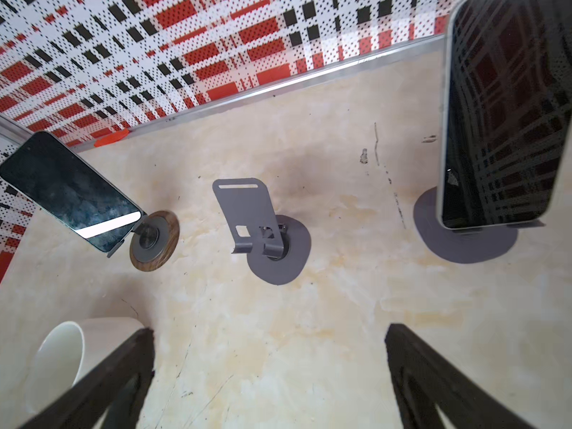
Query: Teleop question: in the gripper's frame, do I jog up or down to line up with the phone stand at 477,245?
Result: down
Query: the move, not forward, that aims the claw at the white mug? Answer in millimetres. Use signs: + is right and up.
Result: -246, -188
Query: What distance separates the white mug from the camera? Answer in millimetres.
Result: 280
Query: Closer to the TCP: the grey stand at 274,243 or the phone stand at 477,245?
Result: grey stand
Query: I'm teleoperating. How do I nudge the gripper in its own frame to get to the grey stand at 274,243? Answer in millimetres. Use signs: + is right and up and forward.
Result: 5, -53, 148
